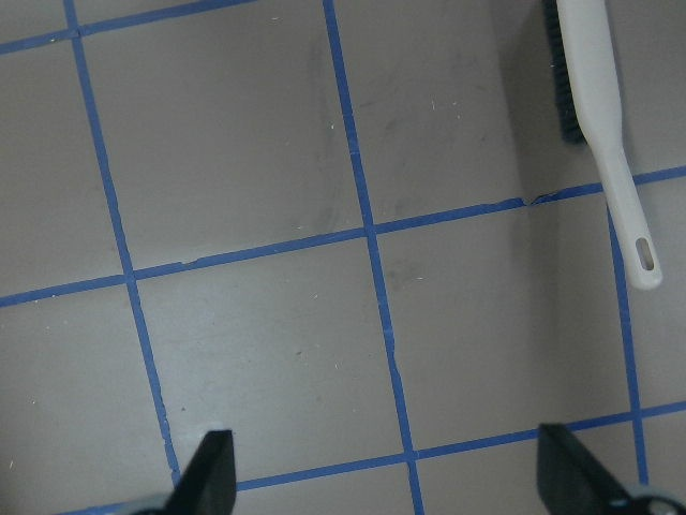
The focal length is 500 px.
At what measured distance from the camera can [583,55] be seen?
420mm

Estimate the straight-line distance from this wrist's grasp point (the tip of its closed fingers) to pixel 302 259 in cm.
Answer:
34.2

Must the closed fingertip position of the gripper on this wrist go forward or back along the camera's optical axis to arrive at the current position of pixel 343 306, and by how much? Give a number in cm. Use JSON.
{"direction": "forward", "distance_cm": 33.8}

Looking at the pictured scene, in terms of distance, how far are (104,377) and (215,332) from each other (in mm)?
125

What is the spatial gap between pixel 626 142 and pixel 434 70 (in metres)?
0.199

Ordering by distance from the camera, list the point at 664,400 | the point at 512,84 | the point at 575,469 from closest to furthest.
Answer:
the point at 575,469 < the point at 512,84 < the point at 664,400

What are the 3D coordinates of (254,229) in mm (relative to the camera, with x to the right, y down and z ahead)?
(-89, -30, 490)

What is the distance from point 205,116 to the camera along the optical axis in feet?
1.567

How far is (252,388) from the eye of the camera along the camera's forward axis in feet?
1.667

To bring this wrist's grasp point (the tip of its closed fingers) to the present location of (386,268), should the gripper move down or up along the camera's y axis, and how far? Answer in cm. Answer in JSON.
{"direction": "up", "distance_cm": 4.9}

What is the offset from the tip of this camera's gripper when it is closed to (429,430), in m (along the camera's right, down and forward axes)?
(0.075, 0.119, 0.353)

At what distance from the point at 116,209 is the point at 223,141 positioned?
12.6cm

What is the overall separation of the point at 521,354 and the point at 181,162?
1.273 feet

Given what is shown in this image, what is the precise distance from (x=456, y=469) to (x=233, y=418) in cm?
23.7

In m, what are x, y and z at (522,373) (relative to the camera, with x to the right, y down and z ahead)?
(0.181, 0.116, 0.506)

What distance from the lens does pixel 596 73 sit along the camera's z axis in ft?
1.385

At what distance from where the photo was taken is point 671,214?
1.602 feet

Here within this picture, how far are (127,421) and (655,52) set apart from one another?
63.6cm

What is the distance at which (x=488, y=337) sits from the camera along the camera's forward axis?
0.502 m

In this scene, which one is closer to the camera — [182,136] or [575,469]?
[575,469]

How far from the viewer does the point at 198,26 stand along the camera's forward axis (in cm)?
46.8

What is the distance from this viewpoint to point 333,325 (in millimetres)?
501

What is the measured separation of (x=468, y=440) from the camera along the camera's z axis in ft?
1.688

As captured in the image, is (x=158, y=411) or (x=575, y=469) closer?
(x=575, y=469)

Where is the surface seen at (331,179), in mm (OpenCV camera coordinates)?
(-12, -78, 485)

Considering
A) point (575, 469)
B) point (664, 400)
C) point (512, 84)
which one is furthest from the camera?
point (664, 400)
